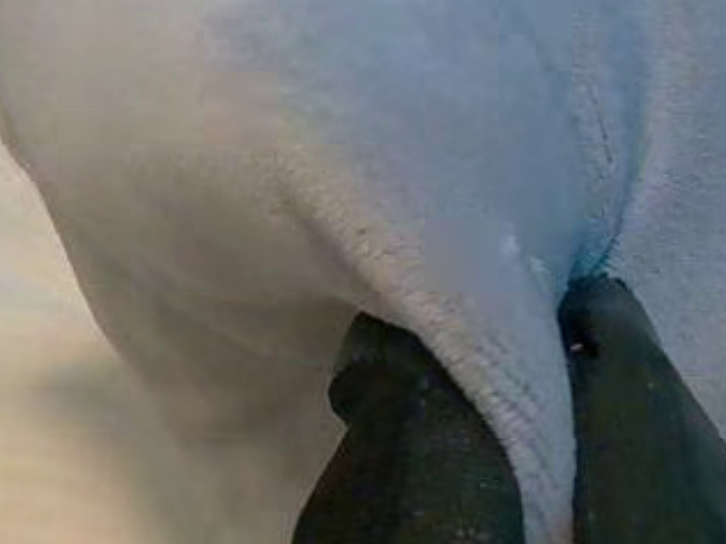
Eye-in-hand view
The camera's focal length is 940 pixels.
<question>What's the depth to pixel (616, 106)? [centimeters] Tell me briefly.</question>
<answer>About 10.3 cm from the camera.</answer>
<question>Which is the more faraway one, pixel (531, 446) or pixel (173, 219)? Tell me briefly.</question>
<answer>pixel (173, 219)</answer>
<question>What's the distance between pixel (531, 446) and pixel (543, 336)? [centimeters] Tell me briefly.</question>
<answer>0.9 cm</answer>
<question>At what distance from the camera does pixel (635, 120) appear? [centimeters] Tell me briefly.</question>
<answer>Around 10.4 cm.</answer>
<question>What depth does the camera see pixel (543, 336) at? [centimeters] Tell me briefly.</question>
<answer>7.1 cm, roughly.</answer>
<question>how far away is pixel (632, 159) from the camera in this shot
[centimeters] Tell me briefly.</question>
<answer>It's 10.2 cm away.</answer>
